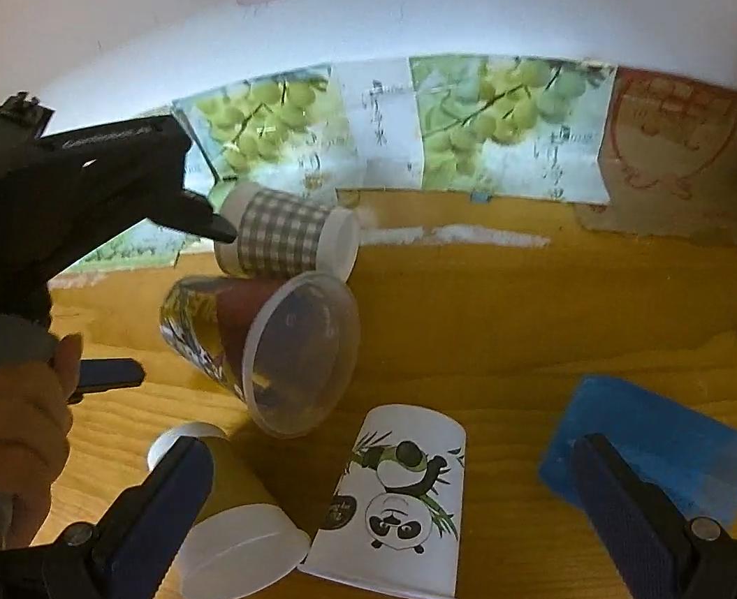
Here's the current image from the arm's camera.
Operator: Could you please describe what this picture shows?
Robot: Several disposable cups lie on their sides on a wooden surface beside a blue object, with a hand and a black gripper device at the left and printed grape pictures along the back.
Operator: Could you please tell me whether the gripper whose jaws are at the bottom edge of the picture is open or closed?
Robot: It is open.
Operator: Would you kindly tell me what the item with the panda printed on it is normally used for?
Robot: Holding drinks
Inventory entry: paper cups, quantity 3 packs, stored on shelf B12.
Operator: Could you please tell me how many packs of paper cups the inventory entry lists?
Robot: 3 packs
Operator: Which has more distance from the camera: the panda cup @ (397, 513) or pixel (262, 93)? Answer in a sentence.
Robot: Pixel (262, 93) sits farther back.
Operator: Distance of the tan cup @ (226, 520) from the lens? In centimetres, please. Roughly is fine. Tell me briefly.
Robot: Depth: 16 centimetres.
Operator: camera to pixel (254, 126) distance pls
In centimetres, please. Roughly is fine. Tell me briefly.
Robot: 35 centimetres or so.
